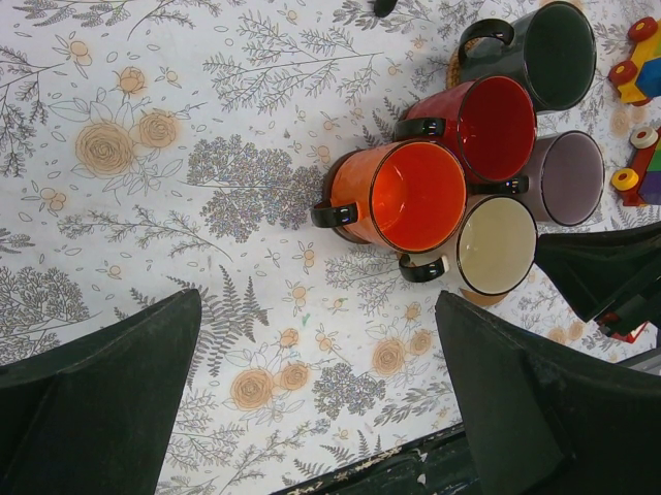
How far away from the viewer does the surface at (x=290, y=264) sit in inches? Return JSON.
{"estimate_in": 14.7}

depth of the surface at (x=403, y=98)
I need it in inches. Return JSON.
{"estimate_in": 15.7}

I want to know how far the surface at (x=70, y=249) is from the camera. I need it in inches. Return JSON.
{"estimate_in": 11.9}

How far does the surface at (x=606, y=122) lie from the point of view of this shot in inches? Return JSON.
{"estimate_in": 20.5}

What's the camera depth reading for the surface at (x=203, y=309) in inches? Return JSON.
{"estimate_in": 13.7}

